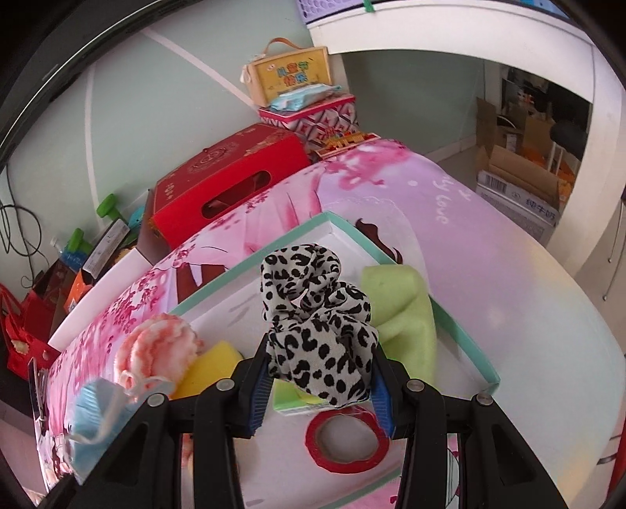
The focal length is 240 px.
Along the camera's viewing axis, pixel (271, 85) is 434 millimeters out.
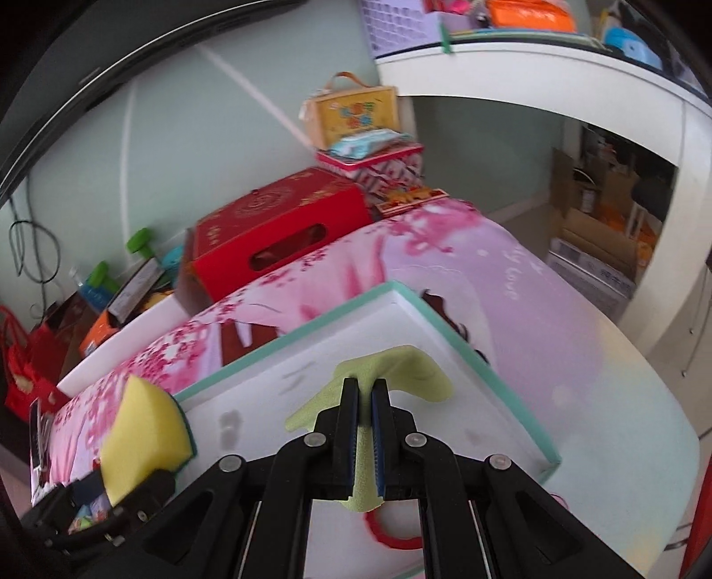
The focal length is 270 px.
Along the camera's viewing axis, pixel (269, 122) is 506 millimeters out.
